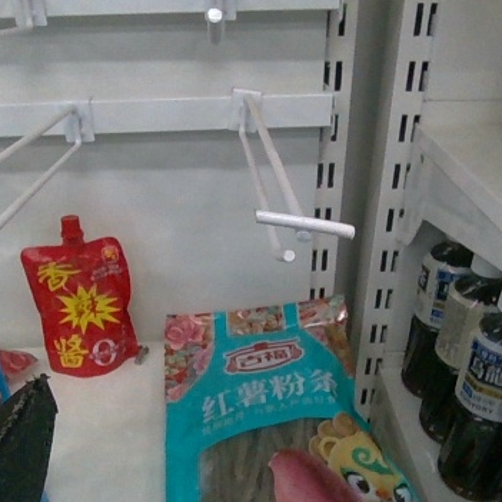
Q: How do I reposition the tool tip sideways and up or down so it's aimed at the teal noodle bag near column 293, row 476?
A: right by 1 inch / down by 11 inches
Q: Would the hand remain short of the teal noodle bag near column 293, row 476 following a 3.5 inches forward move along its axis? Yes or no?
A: yes
